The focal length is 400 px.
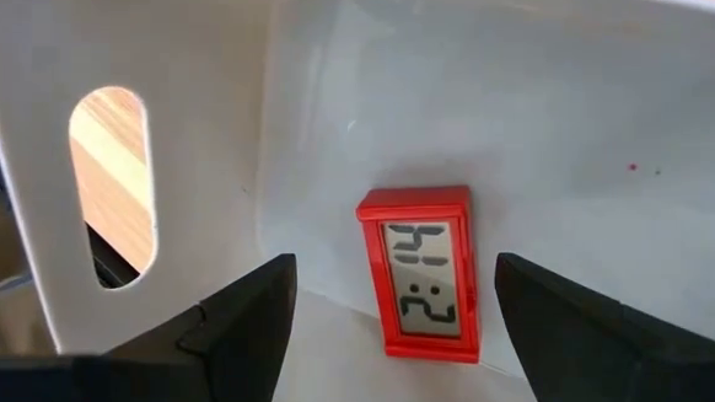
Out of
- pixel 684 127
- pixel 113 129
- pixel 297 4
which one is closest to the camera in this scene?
pixel 684 127

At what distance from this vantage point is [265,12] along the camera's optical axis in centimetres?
12.9

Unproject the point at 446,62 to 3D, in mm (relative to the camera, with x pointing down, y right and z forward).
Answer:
(-41, 26, 117)

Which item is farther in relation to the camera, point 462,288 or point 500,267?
point 462,288

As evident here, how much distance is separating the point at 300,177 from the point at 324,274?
4.4 centimetres

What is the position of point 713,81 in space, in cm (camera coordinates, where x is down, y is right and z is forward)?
(-2.9, 8.7, 9.6)

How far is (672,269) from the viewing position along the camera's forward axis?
0.385ft

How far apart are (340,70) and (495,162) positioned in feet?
0.19

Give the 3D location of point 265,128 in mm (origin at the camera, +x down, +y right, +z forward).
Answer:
(-27, -34, 148)

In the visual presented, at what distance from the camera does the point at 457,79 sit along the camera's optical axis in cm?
11.8

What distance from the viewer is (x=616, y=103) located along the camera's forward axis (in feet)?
0.34

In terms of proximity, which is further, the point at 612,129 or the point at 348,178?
the point at 348,178

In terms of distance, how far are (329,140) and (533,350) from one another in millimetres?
91

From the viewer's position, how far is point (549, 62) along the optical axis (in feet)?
0.35

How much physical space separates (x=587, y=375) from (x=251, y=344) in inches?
2.41

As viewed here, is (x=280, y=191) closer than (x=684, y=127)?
No

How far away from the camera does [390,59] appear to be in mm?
122

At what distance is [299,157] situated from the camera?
148 millimetres

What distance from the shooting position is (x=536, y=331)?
86 millimetres

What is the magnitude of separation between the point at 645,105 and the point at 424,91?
5.9cm

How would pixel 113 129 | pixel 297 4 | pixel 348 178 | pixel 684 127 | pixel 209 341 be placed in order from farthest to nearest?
1. pixel 113 129
2. pixel 348 178
3. pixel 297 4
4. pixel 684 127
5. pixel 209 341

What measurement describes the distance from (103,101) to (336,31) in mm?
114

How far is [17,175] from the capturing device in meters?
0.08
